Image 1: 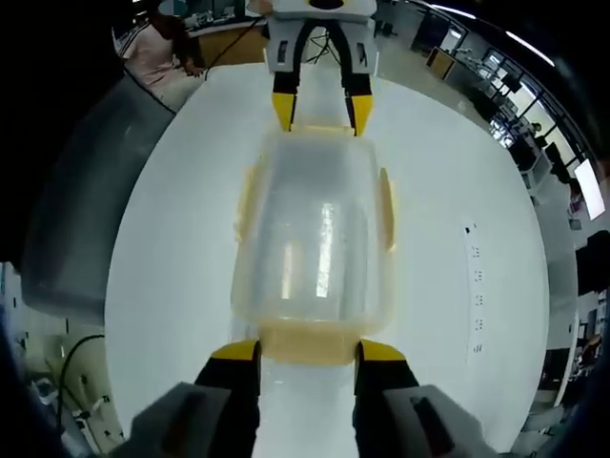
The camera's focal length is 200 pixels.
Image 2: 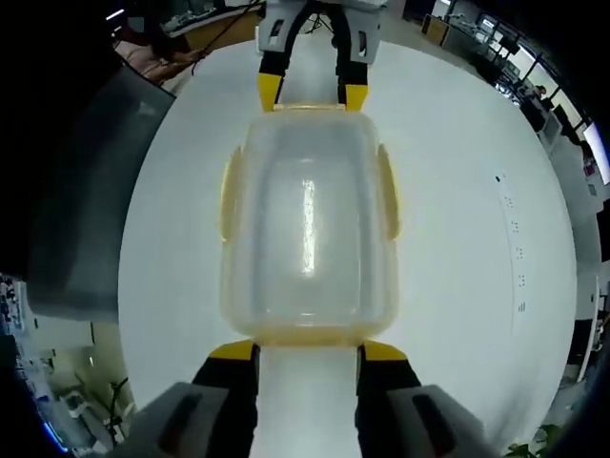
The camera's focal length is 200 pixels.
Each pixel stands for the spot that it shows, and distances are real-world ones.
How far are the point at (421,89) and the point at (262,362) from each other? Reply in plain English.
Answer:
Just about 49.0 centimeters.
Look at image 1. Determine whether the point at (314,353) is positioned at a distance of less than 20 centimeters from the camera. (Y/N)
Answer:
Y
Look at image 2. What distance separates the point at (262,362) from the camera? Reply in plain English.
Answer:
That's 16.7 centimeters.
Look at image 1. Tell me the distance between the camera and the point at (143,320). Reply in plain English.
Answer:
Close to 18.3 centimeters.
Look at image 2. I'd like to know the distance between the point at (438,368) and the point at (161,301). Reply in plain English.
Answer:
Straight line: 32.2 centimeters.
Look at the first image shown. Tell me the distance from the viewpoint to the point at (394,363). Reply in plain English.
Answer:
Roughly 7.5 centimeters.
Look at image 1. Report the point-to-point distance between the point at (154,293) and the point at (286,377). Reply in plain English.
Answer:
approx 19.1 centimeters
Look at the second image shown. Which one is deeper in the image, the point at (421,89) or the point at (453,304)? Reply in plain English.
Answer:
The point at (421,89) is more distant.
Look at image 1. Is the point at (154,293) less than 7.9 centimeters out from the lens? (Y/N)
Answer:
N
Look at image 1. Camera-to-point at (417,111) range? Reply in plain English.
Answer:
Roughly 37.6 centimeters from the viewpoint.
